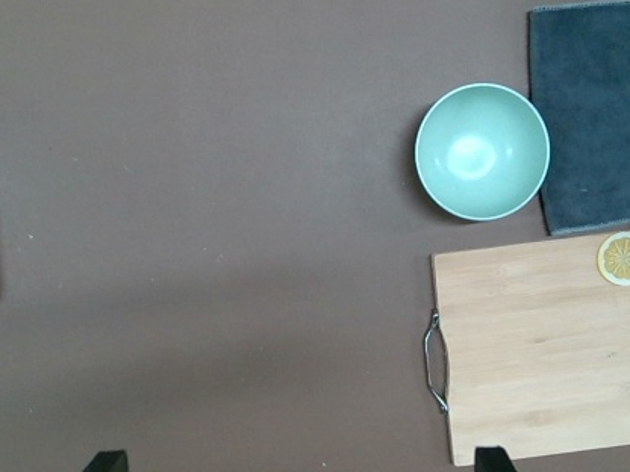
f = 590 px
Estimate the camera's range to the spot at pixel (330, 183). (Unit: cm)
Somewhere near 62 centimeters.
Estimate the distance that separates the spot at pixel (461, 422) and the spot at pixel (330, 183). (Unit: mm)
approx 293 millimeters
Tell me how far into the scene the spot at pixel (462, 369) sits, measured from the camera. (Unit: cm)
Looks like 62 centimeters.
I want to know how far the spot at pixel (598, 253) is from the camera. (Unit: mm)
The camera is 608 millimeters from the spot at pixel (598, 253).
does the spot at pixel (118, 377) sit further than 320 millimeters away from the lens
Yes.
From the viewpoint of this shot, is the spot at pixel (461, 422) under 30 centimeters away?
No.
